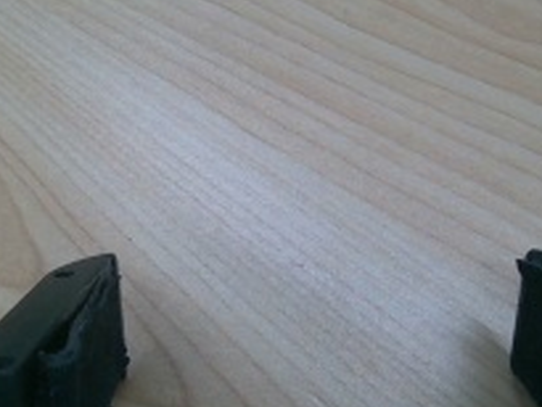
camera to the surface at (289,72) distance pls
14.5 centimetres

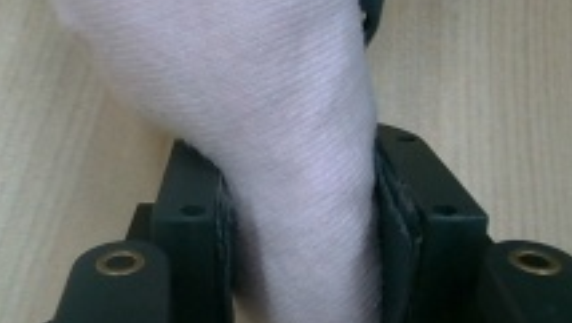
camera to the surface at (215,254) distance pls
7.5 centimetres

